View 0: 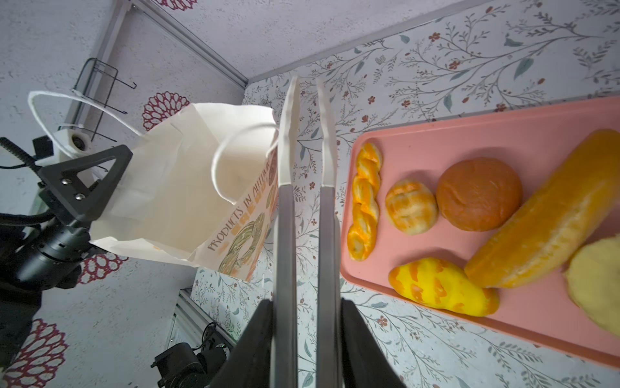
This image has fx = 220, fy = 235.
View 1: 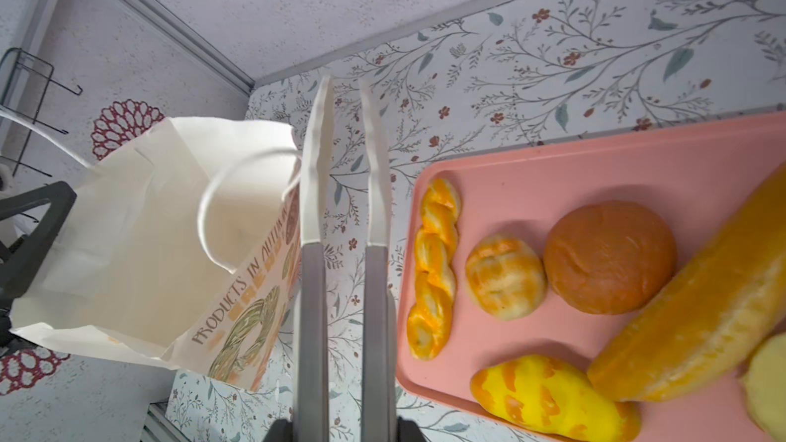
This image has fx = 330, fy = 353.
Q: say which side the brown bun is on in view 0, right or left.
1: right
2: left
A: 1: right
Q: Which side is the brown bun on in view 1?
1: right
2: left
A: 1: right
